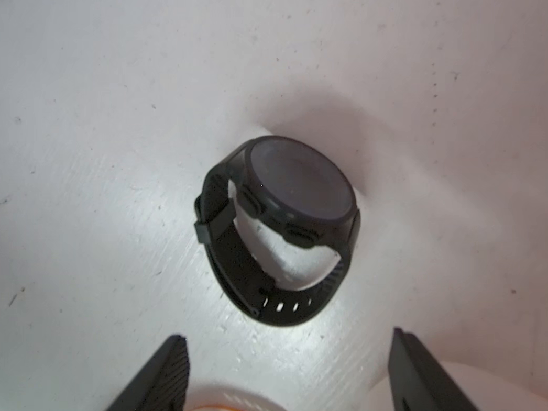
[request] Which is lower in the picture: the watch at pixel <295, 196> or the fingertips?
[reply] In the picture, the fingertips appear lower than the watch at pixel <295, 196>.
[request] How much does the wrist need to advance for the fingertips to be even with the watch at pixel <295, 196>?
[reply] 3.5 cm along the approach axis.
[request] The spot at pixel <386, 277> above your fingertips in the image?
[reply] Yes.
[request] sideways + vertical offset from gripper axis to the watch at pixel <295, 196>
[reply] It's 0.1 cm left and 2.5 cm up in the gripper's frame.
